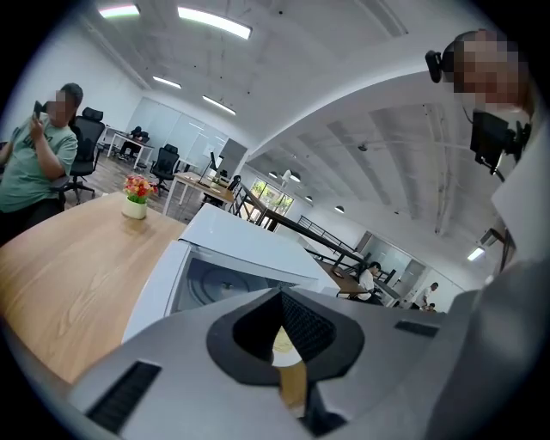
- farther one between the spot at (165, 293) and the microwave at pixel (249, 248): microwave at pixel (249, 248)
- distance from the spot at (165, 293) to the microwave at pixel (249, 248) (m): 0.20
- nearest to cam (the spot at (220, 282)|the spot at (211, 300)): spot at (211, 300)
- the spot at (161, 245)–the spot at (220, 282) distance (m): 0.30
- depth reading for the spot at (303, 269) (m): 0.35
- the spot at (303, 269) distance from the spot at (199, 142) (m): 5.22
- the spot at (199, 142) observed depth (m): 3.71
